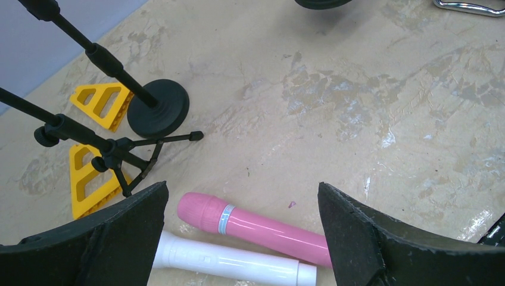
Moving forward 40 millimetres along where it's aimed, does the hand stay short of the pink microphone at <204, 211>?
yes
How much more forward travel do the fingers need to be level with the white microphone at <183, 253>?
25 millimetres
would 200 millimetres of forward travel leave the gripper short of the tripod at <62, 128>
no
how far is the white microphone at <183, 253> off the gripper centerline, left or right?
left by 79 millimetres
Before grasping the tripod at <62, 128>, should you move the gripper right?
no
If the gripper were to line up with the pink microphone at <204, 211>, would it shift left or right?
left
